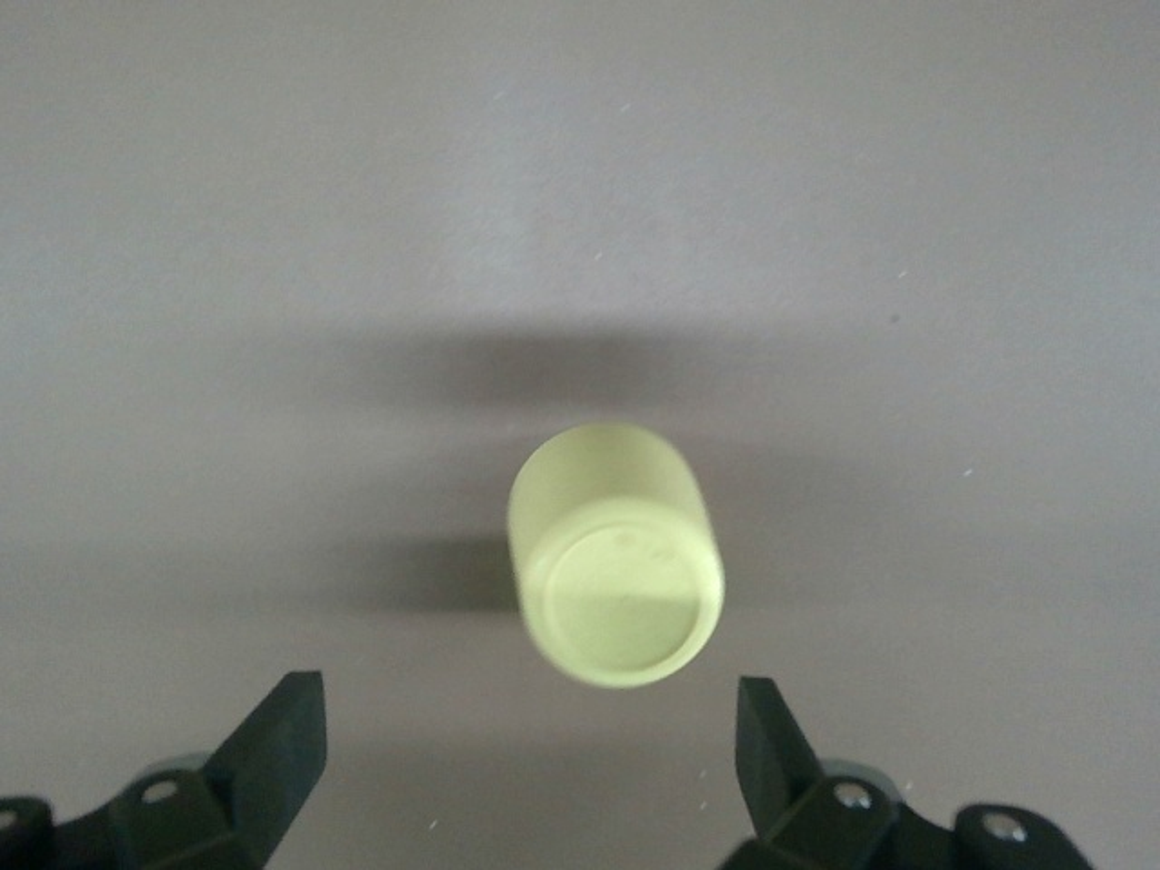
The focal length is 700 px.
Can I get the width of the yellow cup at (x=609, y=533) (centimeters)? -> Around 5.6 cm across.
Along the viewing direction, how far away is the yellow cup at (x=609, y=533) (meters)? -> Its depth is about 0.189 m.
